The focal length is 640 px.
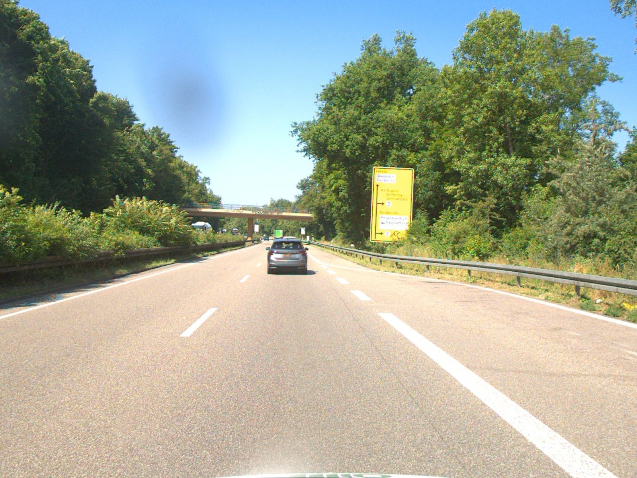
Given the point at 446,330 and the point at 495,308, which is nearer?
the point at 446,330

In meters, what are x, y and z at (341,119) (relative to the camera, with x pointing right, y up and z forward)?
(1.80, 8.81, 49.61)

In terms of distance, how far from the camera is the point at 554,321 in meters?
12.5

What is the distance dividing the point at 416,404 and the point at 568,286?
1405 cm

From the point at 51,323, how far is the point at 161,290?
6798mm

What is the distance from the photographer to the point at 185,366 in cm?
755

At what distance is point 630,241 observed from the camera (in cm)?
1896

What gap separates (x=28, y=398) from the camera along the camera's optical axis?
5.99m

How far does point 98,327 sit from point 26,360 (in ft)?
9.11

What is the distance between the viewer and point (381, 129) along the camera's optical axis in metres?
48.5

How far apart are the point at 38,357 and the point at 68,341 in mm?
1151

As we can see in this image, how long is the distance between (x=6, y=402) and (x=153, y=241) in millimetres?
28528

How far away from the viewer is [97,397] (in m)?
6.07

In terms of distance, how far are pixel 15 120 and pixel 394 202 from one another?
34234 mm

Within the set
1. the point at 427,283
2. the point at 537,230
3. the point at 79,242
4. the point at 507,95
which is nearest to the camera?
the point at 79,242

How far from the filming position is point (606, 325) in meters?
12.0

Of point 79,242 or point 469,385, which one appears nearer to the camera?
point 469,385

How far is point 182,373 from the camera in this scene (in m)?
7.15

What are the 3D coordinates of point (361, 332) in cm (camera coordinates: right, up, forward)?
(70, -145, 1050)

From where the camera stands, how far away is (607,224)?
20056 mm

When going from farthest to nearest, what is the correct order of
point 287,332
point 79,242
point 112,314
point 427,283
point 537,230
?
point 537,230, point 427,283, point 79,242, point 112,314, point 287,332

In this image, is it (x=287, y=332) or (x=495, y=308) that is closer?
(x=287, y=332)

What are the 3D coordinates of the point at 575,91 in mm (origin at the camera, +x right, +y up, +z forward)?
(15536, 8489, 39097)
